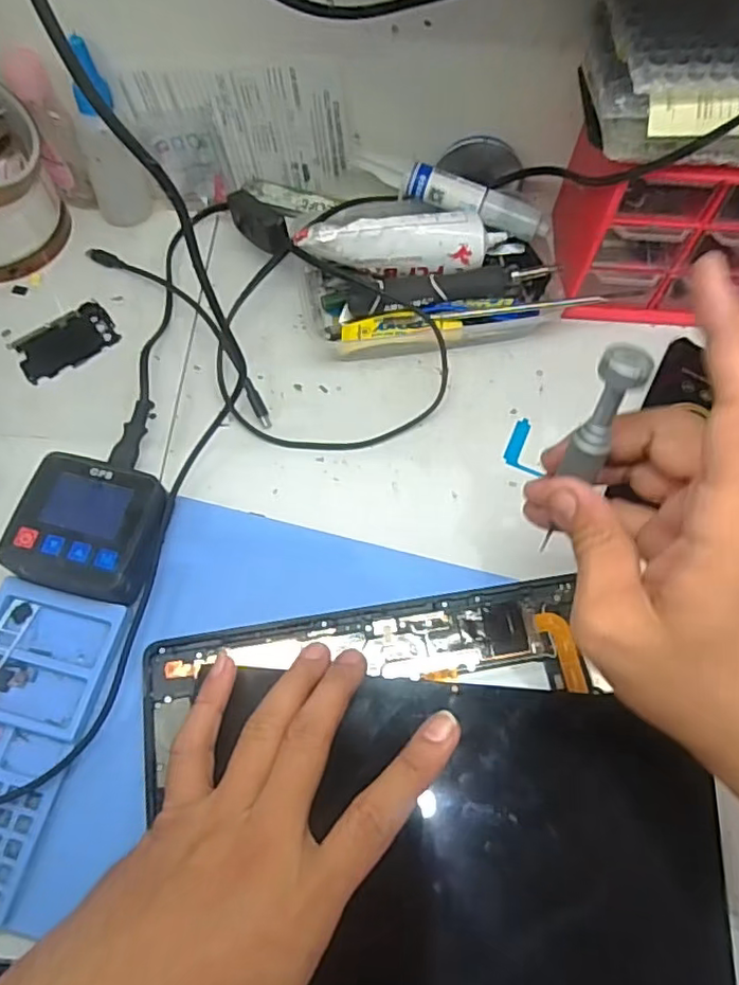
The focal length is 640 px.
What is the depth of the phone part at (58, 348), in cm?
42.8
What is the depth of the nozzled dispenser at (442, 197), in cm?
42.2
